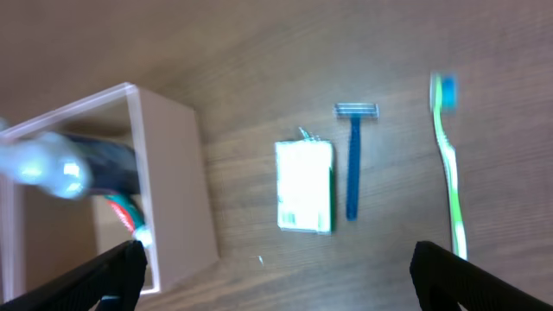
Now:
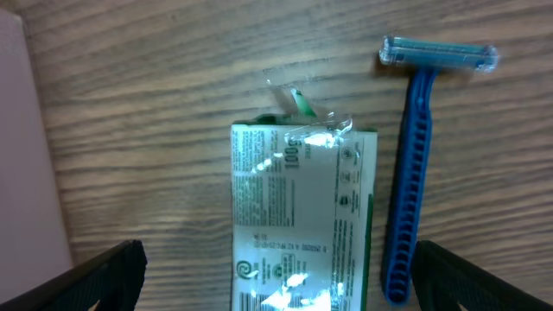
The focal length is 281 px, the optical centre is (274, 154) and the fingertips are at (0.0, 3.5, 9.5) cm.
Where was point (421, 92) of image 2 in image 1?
[356, 126]
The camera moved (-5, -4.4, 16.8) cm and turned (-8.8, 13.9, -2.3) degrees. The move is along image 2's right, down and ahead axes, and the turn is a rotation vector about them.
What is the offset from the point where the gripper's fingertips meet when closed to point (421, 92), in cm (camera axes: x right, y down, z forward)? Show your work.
Same point in image 1: (356, 126)
Lens distortion: small
Without the rotation = (356, 126) rotated by (8.8, -13.9, 2.3) degrees = (289, 85)
Shift in x = 289 - 421 = -132 px
Pixels from centre = 289 - 274 = 15 px
Depth = (focal length * move right - pixels from centre * move ahead) / shift = (281 * (-5) - 15 * 16.8) / (-132) = (-1405 - 252) / (-132) = -1657 / (-132) = 12.6 cm
Right of the camera = (x - centre x) * depth / focal length = (421 - 274) * 12.6 / 281 = 6.6 cm
Down from the camera = (y - centre y) * depth / focal length = (92 - 154) * 12.6 / 281 = -2.8 cm
From the fingertips = (right, down, depth) - fingertips = (6.6, -2.8, 12.6) - (0.0, 3.5, 9.5) = (6.6, -6.3, 3.1) cm
If I closed now, would that point be between the fingertips? no
